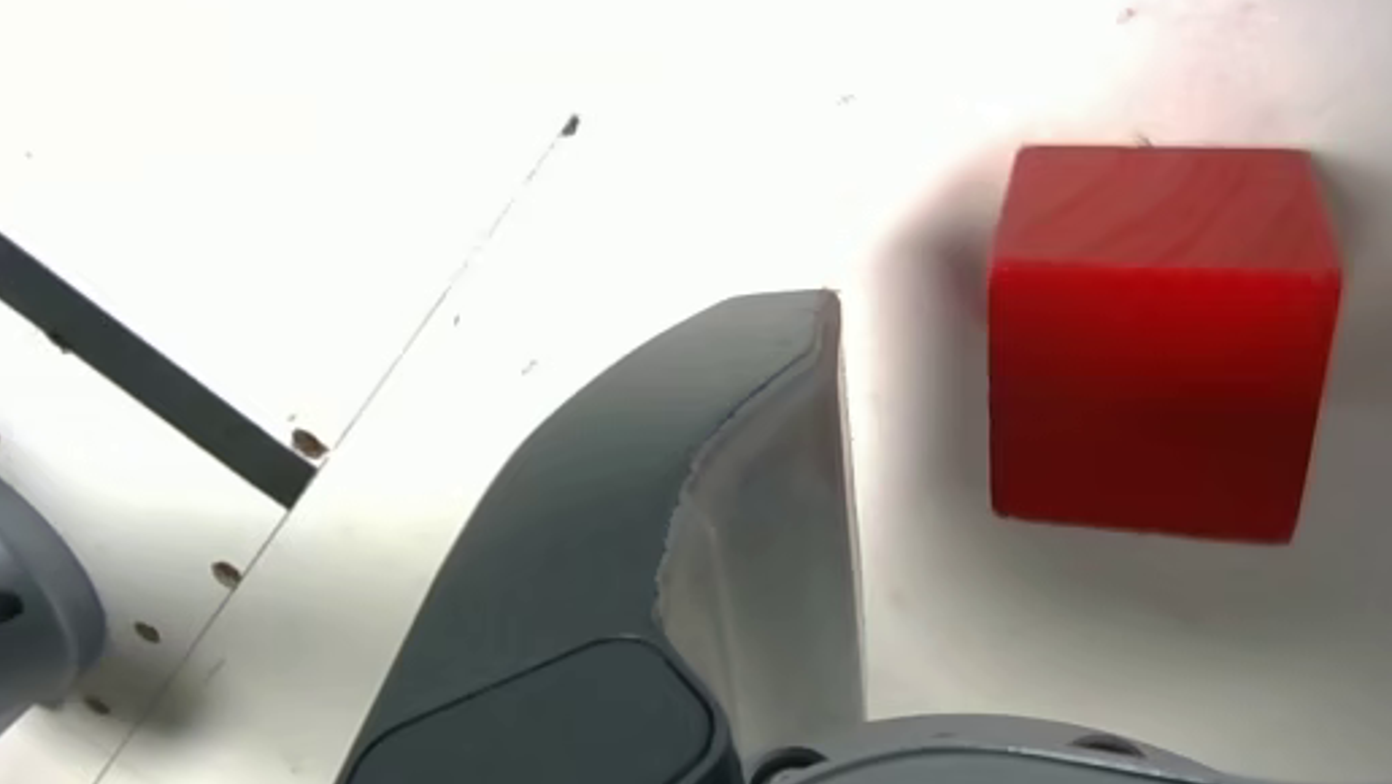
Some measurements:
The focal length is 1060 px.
the plain red cube, width
[m] Just the number.
0.039
Camera-to-plain red cube range (m)? Just the number.
0.124
